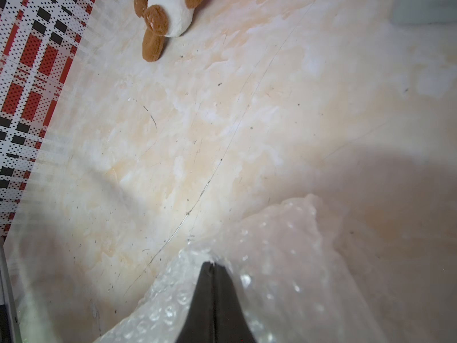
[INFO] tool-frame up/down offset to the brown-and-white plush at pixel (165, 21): 12.8 cm up
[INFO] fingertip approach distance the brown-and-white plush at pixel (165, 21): 18.8 cm
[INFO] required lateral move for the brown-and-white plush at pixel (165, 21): left
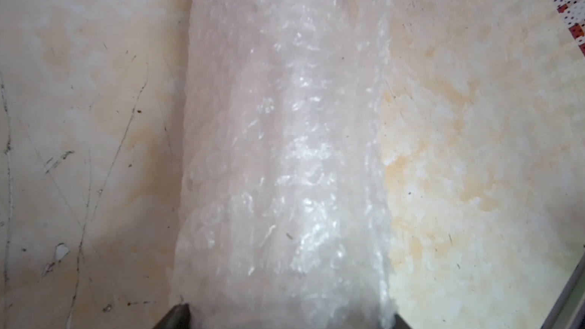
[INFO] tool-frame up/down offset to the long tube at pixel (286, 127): 6.2 cm up
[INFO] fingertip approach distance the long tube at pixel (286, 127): 2.3 cm
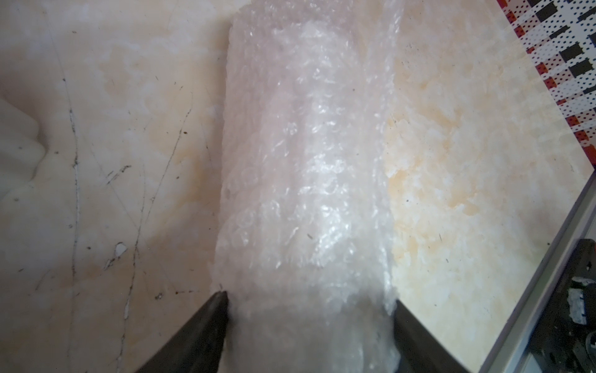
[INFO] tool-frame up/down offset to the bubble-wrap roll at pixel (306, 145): 6.2 cm up
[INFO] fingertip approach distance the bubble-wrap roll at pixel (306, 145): 2.2 cm
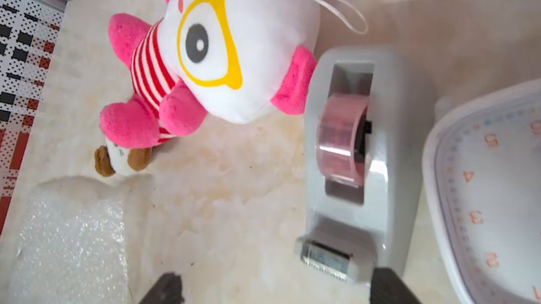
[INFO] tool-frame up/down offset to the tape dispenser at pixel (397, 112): 2.1 cm up
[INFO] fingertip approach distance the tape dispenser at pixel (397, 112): 7.6 cm
